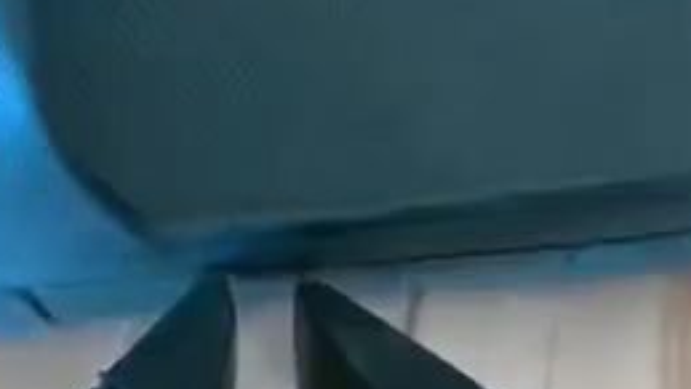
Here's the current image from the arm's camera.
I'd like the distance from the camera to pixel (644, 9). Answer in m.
0.149 meters
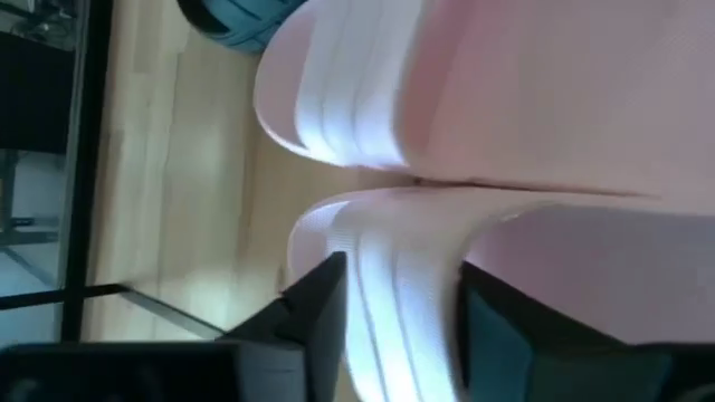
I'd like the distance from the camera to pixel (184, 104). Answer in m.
0.318 meters
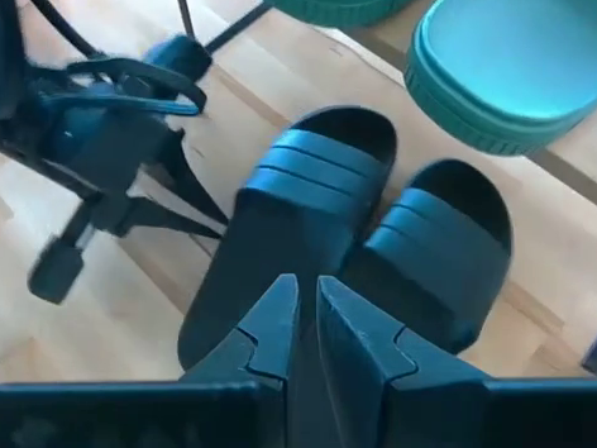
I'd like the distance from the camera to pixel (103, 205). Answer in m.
0.231 meters
